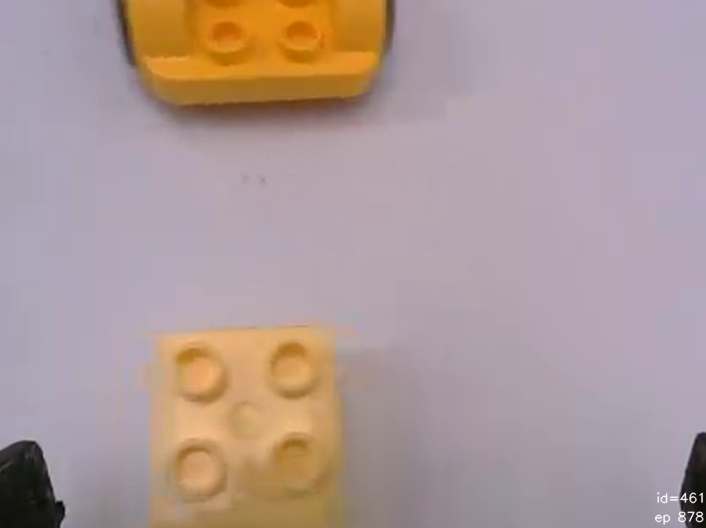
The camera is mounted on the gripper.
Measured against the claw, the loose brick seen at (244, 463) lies left.
